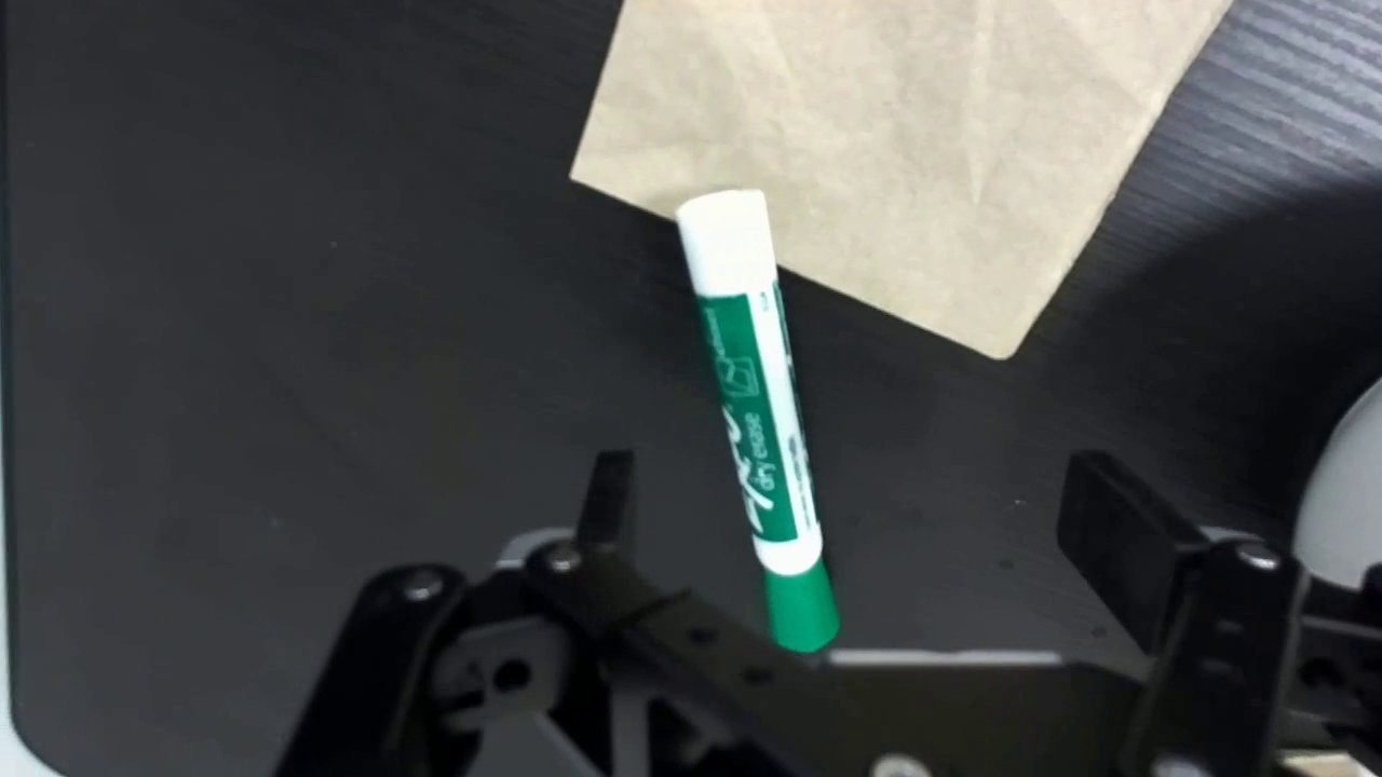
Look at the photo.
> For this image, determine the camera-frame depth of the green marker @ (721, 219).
0.157 meters
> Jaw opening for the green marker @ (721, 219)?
0.016 meters
